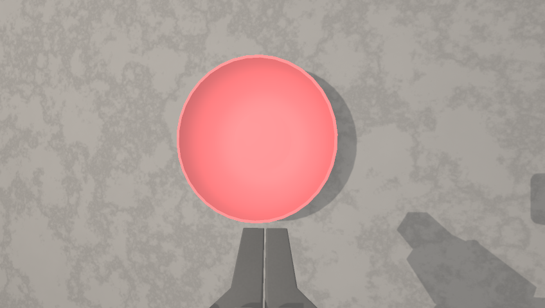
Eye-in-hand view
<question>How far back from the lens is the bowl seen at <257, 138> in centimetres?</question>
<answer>around 33.0 cm</answer>
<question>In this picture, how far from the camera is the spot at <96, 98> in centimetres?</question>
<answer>around 39.3 cm</answer>
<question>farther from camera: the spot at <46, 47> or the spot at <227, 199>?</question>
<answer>the spot at <46, 47></answer>
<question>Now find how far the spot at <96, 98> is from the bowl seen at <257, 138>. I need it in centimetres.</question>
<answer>around 25.9 cm</answer>
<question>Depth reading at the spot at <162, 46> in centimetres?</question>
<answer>around 36.5 cm</answer>
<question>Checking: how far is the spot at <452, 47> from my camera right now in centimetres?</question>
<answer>around 28.0 cm</answer>
